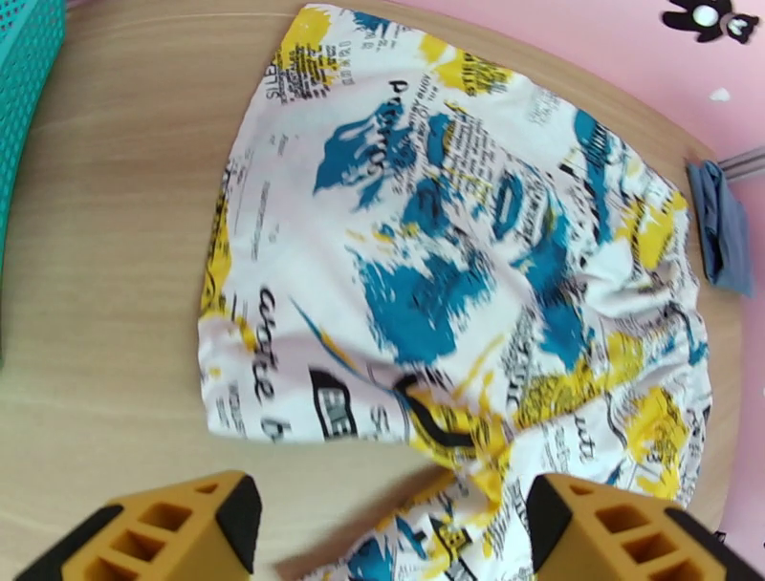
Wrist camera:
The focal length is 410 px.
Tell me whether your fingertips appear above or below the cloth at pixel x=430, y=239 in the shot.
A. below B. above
A
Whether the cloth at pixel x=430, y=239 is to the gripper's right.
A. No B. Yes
B
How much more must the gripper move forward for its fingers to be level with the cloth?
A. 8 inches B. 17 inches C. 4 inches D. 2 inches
A
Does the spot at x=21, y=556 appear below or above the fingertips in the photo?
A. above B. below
B
